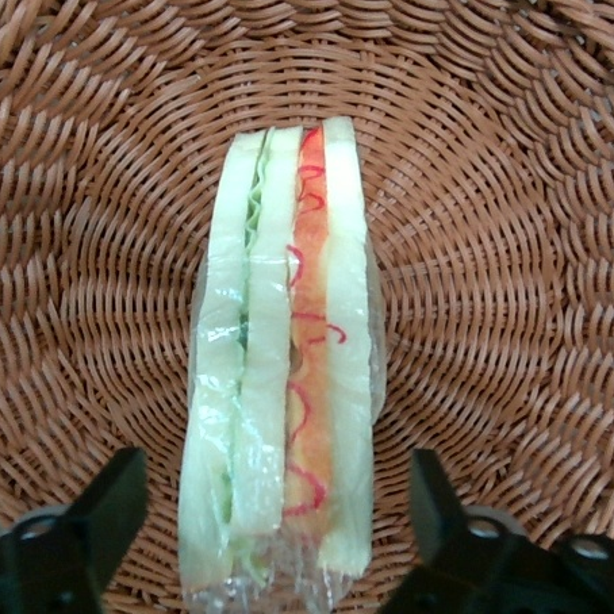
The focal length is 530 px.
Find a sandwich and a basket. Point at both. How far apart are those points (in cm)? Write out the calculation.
Sandwich: at (280, 371), depth ≈ 14.0 cm
Basket: at (533, 208), depth ≈ 21.4 cm
Offset in the image plane ≈ 11.3 cm
Depth offset = 21.4 - 14.0 = 7.4 cm
Total distance = √(offset in the image plane² + depth offset²) = √(11.3² + 7.4²) = 13.5 cm
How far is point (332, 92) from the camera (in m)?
0.207
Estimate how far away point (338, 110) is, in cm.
20.8
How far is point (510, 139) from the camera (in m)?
0.208
